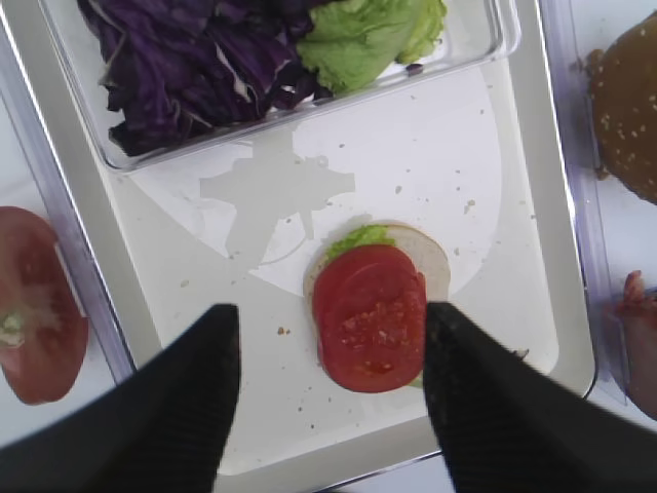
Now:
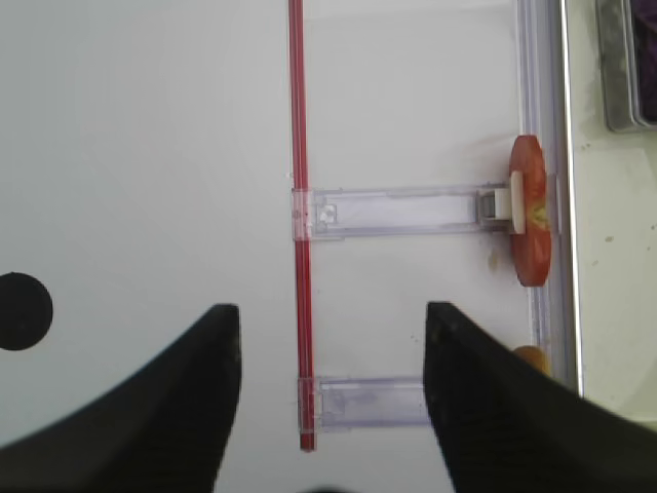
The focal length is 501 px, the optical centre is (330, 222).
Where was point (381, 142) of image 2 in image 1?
out of view
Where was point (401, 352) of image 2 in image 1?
out of view
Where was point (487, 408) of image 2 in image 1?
on the gripper
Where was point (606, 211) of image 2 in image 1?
[171, 251]
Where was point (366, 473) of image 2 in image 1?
out of view
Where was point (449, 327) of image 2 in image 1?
on the gripper
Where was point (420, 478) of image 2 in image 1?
out of view
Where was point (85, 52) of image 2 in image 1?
out of view
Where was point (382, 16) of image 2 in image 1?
out of view
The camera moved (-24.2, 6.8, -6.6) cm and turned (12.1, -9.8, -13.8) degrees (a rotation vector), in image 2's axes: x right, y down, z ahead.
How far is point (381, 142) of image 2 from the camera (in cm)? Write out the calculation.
Same point in image 1: out of view, so can't triangulate
Depth ≈ 36.8 cm
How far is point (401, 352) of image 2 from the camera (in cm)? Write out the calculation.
Same point in image 1: out of view, so can't triangulate
Depth ≈ 36.5 cm
